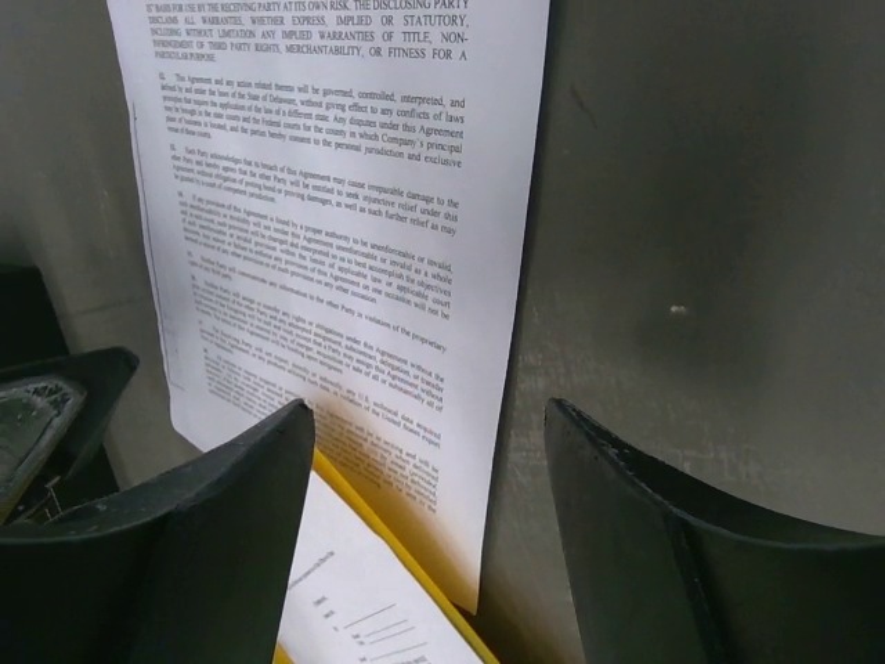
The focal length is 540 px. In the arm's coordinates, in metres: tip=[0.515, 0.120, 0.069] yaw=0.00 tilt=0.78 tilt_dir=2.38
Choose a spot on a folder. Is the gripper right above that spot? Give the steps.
Folder: at (368, 519)
Going straight down, the gripper lands at: (505, 359)
Error right in the image ≈ -0.059 m
Error up in the image ≈ -0.090 m
Image right, in the arm's axes = (cos(yaw), sin(yaw)) = (cos(0.00), sin(0.00)) = (1.000, 0.000)
Image up, in the arm's axes = (-sin(yaw), cos(yaw)) = (0.000, 1.000)
Move = error right × image right + error up × image up = -0.059 × (1.000, 0.000) + (-0.090) × (0.000, 1.000) = (-0.059, -0.090) m
Target = tip + move = (0.515, 0.120) + (-0.059, -0.090) = (0.456, 0.030) m
Distance to move = √((-0.059)² + (-0.090)²) = 0.108 m
Lined up (within 0.02 m)? 0.108 ≥ 0.02, so no
